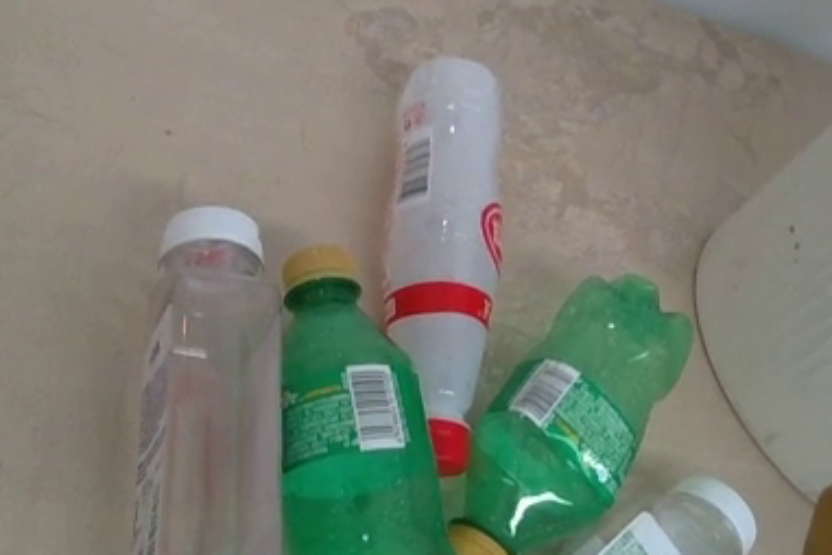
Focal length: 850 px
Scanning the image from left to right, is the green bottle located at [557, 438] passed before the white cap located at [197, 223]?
No

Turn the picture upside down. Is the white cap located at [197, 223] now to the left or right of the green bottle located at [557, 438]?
Right

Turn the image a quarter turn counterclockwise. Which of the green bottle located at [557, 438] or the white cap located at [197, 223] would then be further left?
The white cap

